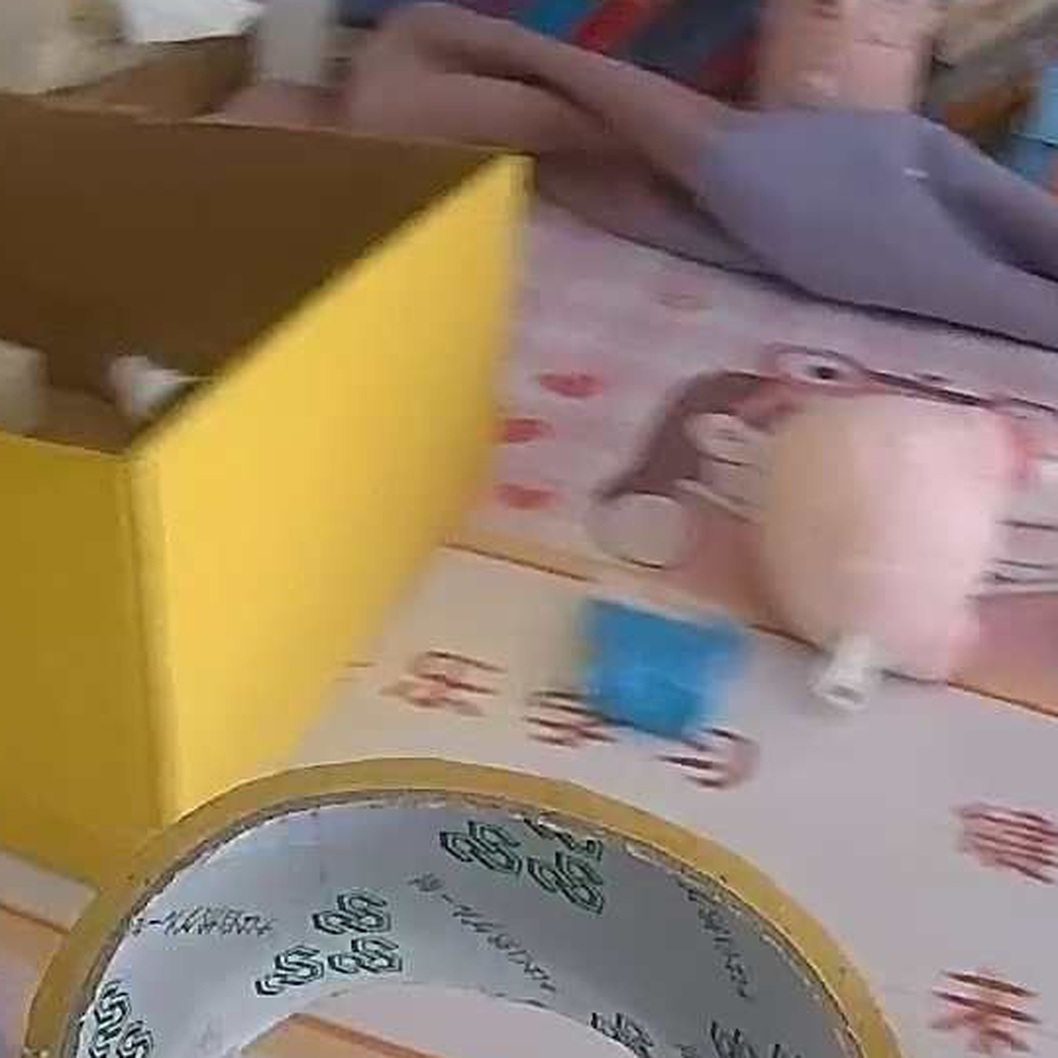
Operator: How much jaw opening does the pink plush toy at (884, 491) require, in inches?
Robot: 2.7
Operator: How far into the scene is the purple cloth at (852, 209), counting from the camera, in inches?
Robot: 24.2
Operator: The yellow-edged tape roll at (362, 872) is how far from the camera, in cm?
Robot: 14.9
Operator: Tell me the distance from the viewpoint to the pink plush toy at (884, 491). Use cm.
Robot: 38.7
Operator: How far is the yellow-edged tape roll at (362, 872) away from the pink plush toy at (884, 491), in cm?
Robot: 28.2
